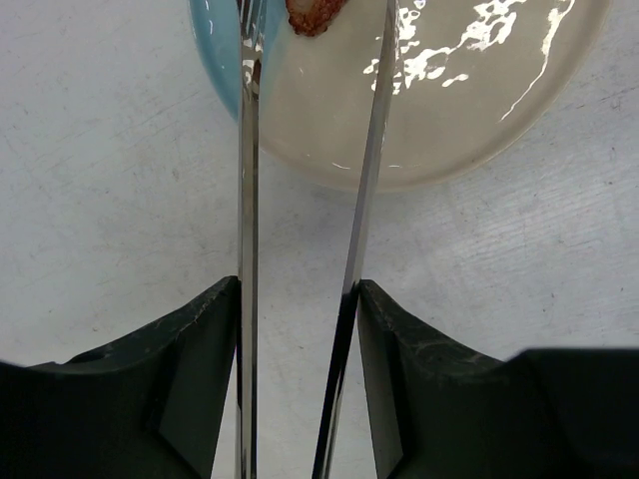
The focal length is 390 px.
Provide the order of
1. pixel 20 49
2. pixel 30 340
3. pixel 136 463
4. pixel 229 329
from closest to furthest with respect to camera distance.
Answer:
pixel 136 463
pixel 229 329
pixel 20 49
pixel 30 340

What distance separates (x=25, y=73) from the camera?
276 millimetres

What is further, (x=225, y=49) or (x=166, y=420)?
(x=225, y=49)

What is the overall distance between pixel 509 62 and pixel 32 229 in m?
0.36

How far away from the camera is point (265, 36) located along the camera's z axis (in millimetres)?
217

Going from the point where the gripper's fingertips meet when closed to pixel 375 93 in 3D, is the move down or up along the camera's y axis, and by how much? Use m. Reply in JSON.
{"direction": "up", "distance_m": 0.097}

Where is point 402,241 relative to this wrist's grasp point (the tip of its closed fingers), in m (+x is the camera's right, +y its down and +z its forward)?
(0.062, -0.018, 0.095)

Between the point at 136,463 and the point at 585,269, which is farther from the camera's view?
the point at 585,269

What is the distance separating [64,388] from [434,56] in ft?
0.70

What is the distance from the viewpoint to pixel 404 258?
0.25 metres

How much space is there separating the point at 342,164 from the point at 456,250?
0.284 ft

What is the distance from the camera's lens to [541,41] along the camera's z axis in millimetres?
187

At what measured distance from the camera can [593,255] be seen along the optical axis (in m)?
0.22

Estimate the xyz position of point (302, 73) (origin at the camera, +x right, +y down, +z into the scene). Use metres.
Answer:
(-0.006, -0.096, 0.220)

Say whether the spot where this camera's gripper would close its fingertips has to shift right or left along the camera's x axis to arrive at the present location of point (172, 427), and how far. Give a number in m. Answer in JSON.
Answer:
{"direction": "left", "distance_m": 0.023}

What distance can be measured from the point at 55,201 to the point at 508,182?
324 mm

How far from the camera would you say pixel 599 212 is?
21.0cm

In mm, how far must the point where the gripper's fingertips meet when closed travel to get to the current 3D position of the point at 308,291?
125

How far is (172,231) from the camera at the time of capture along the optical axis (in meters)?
0.29

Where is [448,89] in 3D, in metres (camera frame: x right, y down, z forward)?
(0.072, -0.081, 0.204)

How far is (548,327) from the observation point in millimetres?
238

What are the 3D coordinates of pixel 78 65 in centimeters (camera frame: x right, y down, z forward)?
(-15.9, -12.1, 26.3)

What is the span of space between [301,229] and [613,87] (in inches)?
7.21

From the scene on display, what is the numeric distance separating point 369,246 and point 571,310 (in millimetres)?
125

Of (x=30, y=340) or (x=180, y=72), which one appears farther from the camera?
(x=30, y=340)

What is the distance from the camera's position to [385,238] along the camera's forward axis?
9.70 inches

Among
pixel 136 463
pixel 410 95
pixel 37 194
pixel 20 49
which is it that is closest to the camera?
pixel 136 463
